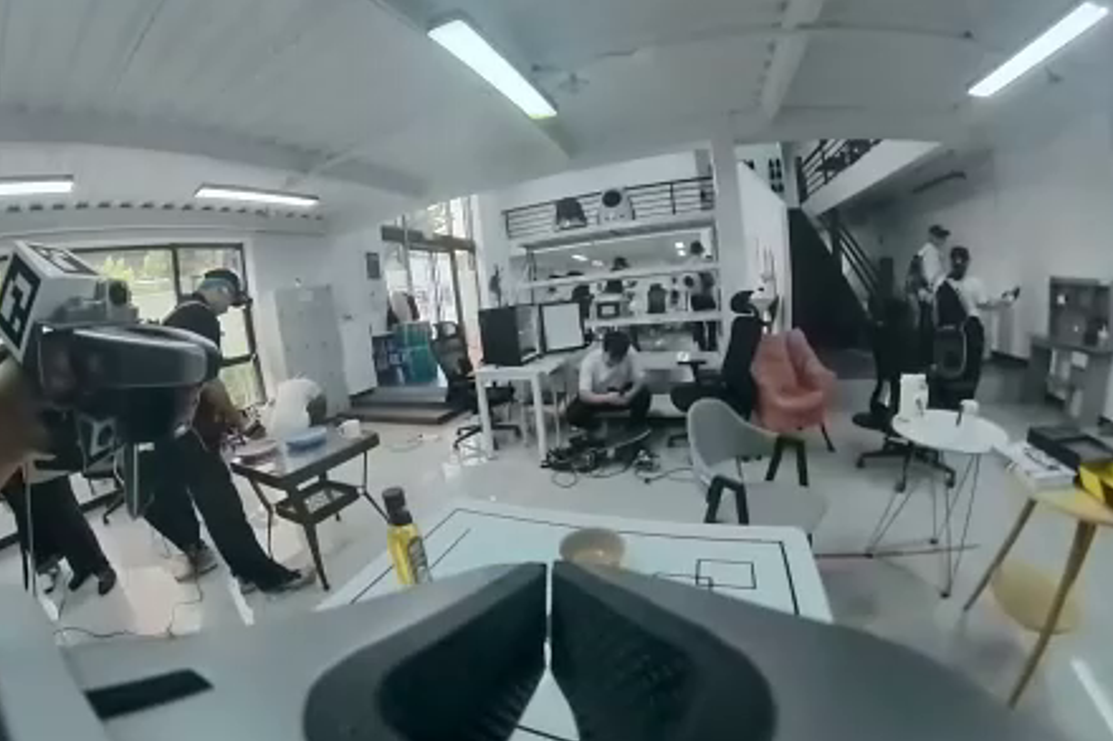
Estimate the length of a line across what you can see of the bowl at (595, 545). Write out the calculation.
Actual size ≈ 11.4 cm
Opposite edges: (560, 547), (623, 547)
Apparent size = 623 - 560 = 63 px
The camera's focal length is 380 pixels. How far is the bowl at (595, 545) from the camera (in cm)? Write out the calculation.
Depth = focal length · actual size / apparent size = 380 · 11.4 / 63 = 68.8 cm
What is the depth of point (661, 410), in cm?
337.8
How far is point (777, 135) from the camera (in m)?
2.87
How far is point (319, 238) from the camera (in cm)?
507.2
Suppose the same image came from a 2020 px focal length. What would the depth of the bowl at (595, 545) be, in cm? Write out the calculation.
Depth = focal length · actual size / apparent size = 2020 · 11.4 / 63 = 365.5 cm
